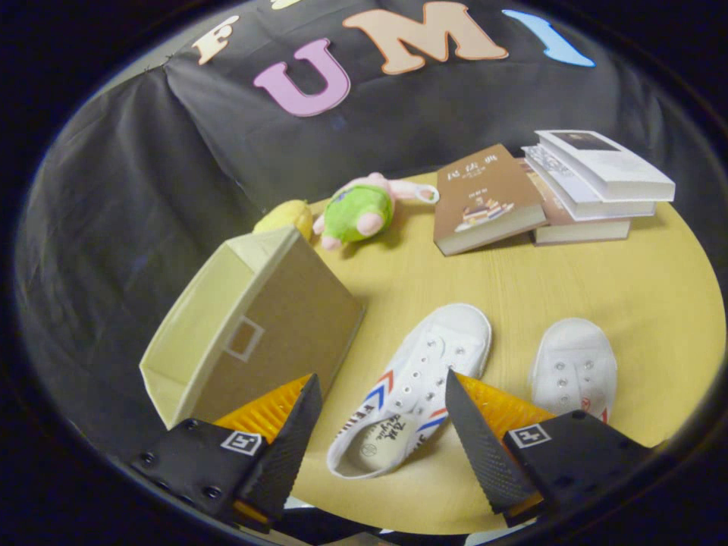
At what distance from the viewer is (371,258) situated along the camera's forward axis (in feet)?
1.468

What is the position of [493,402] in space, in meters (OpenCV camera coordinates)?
(0.059, 0.069, 0.089)

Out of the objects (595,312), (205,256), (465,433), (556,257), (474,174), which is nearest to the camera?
(465,433)

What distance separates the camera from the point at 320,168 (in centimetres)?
80.3

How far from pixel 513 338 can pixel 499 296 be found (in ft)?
0.216

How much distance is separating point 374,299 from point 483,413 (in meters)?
0.298

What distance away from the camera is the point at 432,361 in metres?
0.211

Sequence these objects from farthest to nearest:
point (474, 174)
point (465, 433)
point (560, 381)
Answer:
1. point (474, 174)
2. point (560, 381)
3. point (465, 433)

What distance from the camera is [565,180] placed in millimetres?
260

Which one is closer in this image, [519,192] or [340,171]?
[519,192]

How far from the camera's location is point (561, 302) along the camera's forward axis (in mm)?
218

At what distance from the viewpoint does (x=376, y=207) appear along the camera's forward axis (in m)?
0.403

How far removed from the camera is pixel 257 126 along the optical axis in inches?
26.81

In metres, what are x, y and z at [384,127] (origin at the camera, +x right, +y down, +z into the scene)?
(0.050, -0.510, 0.637)

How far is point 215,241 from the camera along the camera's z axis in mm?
805

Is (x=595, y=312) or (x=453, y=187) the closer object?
(x=595, y=312)

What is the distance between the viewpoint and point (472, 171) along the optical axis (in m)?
0.413

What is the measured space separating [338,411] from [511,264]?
0.316m

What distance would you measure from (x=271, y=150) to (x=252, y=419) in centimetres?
94.1

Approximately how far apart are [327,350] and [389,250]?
229mm

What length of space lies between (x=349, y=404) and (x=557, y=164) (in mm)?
543

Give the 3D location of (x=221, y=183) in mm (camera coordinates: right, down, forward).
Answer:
(-584, -417, 825)

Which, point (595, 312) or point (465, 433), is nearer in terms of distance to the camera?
point (465, 433)
